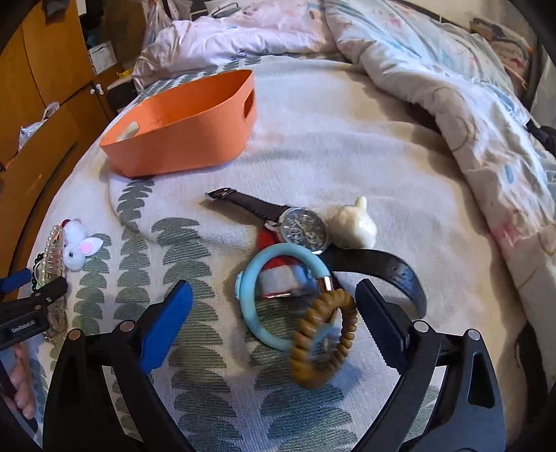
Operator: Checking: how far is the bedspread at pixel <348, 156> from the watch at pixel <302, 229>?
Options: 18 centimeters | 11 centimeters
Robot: 11 centimeters
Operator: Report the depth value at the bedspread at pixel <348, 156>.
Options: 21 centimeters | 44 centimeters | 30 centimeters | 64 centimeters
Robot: 21 centimeters
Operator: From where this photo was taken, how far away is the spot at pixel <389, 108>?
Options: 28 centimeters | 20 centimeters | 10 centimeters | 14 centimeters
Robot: 28 centimeters
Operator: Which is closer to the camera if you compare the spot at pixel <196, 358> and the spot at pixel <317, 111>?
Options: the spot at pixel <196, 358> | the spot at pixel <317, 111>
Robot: the spot at pixel <196, 358>
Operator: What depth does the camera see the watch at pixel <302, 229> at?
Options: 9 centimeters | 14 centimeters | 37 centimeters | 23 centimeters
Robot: 14 centimeters
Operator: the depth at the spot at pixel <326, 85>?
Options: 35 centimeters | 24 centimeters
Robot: 35 centimeters
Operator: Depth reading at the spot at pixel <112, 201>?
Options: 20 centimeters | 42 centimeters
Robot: 20 centimeters
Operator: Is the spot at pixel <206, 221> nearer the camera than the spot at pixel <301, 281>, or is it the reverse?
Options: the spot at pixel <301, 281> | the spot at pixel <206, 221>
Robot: the spot at pixel <301, 281>
